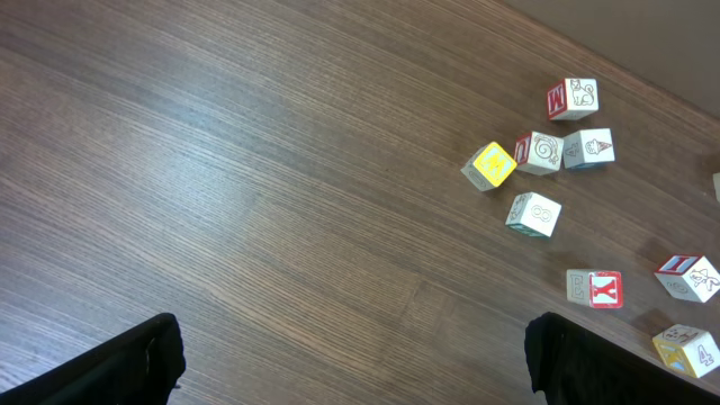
If the photo were rotated a quarter turn counterclockwise, would the plain cube @ x=574, y=102 end up nearer the bottom or top? -> top
The plain cube @ x=574, y=102 lands on which side, right or left, if the image is flipped side-to-side? -> left
Working up from the photo's lower edge, would the pale cube @ x=533, y=214 be met later than the plain cube @ x=574, y=102? -> no
